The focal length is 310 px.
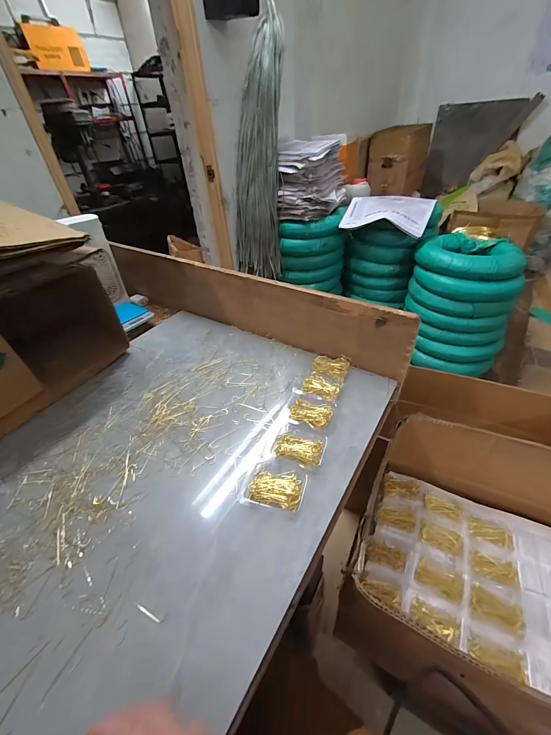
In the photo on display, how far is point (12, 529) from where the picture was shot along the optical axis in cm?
41.8

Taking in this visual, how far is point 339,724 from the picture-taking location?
1.407 ft

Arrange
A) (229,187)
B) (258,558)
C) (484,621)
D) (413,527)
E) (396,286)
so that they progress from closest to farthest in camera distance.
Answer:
1. (258,558)
2. (484,621)
3. (413,527)
4. (229,187)
5. (396,286)

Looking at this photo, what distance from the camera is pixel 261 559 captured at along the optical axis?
373mm

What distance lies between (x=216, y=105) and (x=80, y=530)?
60.17 inches

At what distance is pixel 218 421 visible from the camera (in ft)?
1.807

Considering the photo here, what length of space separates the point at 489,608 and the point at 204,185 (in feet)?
5.844

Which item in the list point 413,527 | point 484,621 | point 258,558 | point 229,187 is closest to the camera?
point 258,558

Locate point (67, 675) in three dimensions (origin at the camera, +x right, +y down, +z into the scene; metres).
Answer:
(-0.206, 0.306, 0.303)

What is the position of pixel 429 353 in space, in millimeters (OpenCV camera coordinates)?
(742, -70, 1474)

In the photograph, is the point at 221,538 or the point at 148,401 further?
the point at 148,401

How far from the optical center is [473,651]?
1.495 feet

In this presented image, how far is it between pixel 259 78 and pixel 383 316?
1405 mm

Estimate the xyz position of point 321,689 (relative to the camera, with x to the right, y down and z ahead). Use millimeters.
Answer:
(68, 478, 453)

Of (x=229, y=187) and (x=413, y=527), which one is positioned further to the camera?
(x=229, y=187)

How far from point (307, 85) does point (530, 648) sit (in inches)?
108.43

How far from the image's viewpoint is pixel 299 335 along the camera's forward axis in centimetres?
70.6

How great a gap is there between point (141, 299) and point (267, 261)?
815mm

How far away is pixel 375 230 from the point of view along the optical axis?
1.502 metres

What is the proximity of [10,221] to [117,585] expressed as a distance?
606 millimetres

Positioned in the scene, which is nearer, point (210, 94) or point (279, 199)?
point (210, 94)

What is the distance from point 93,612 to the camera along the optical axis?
340 millimetres

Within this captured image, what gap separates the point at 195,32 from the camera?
1.105m
